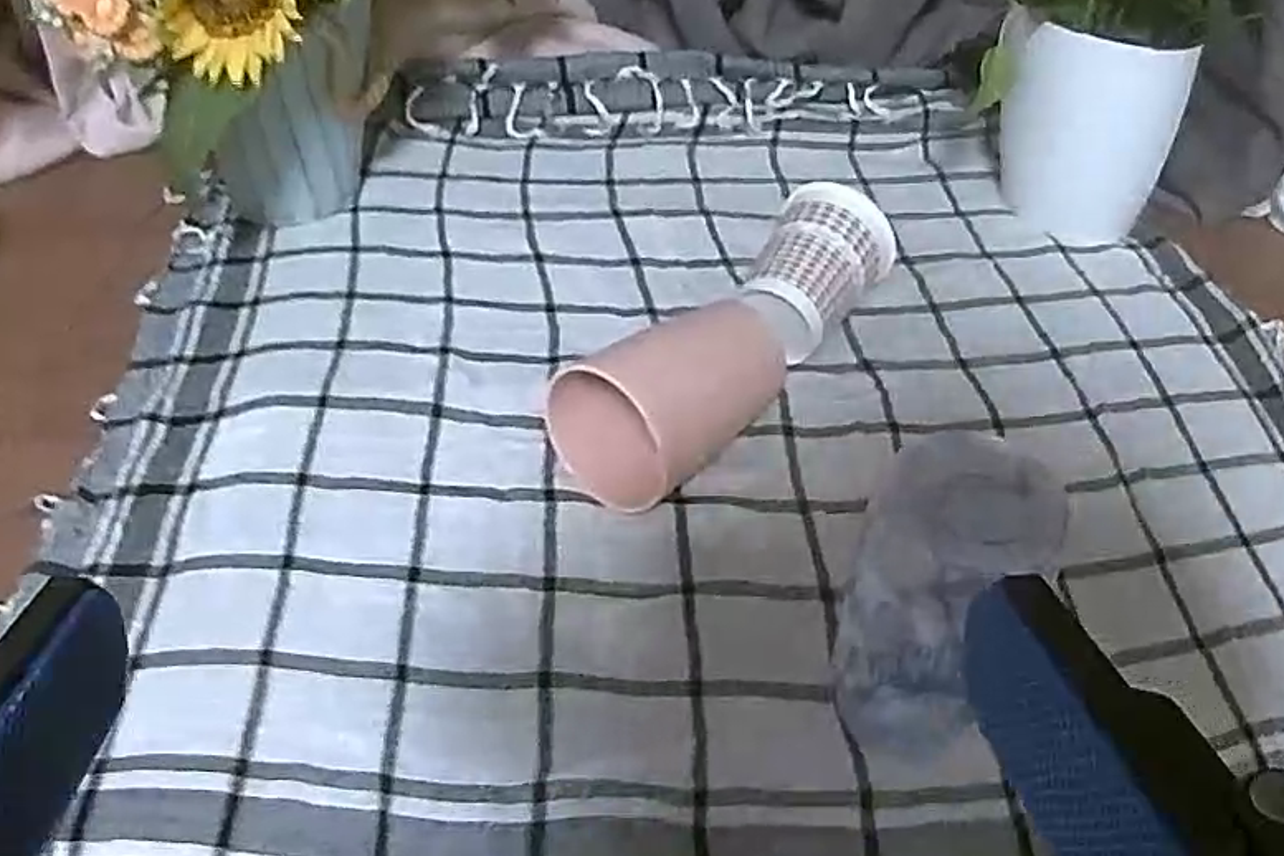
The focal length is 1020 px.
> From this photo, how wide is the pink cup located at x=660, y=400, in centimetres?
6.5cm
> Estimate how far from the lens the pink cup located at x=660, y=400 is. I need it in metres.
0.435m
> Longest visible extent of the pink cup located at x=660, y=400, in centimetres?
12.0cm
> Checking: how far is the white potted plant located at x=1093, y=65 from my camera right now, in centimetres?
55.9cm
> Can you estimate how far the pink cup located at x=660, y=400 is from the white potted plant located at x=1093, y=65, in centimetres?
37.2cm
